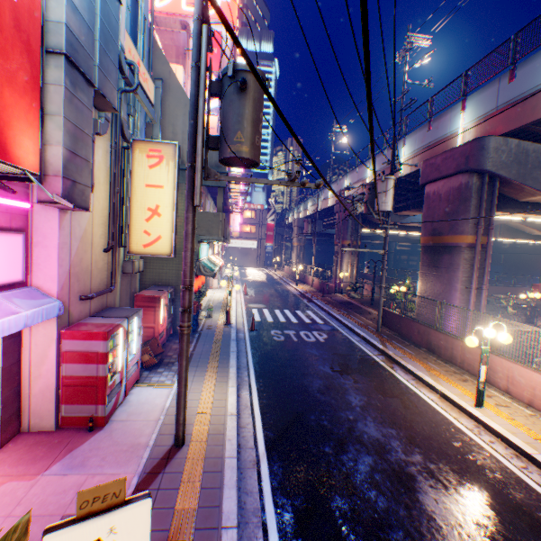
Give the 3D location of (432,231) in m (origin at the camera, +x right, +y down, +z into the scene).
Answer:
(8.31, -2.01, 14.98)

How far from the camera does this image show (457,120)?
14.5 meters

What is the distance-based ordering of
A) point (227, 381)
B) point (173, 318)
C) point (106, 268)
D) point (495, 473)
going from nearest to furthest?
point (495, 473) → point (106, 268) → point (227, 381) → point (173, 318)

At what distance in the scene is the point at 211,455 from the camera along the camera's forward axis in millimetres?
5535

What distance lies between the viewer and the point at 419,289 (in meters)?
15.9

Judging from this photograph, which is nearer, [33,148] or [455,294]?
[33,148]

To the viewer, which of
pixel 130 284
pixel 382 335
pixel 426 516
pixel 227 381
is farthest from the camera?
pixel 382 335

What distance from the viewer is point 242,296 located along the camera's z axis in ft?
79.3

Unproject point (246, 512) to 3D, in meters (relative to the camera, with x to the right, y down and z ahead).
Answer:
(-0.39, 3.84, 4.65)

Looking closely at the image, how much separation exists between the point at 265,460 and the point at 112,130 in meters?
8.59

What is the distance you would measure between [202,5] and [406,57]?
2200cm

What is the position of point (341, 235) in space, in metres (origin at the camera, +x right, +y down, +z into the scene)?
(6.68, -3.35, 27.34)

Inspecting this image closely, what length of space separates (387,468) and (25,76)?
30.2ft

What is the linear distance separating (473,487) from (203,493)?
4971 millimetres

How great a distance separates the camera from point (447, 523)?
4.78 meters

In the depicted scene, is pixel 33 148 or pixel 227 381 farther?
pixel 227 381

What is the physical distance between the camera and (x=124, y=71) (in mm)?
7226

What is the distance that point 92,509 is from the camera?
7.98ft

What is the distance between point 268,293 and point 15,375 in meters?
22.0

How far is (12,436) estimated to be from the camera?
18.2 feet

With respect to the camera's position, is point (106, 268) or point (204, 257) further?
point (204, 257)

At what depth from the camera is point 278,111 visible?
248 centimetres

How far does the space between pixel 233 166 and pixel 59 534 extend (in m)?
5.56
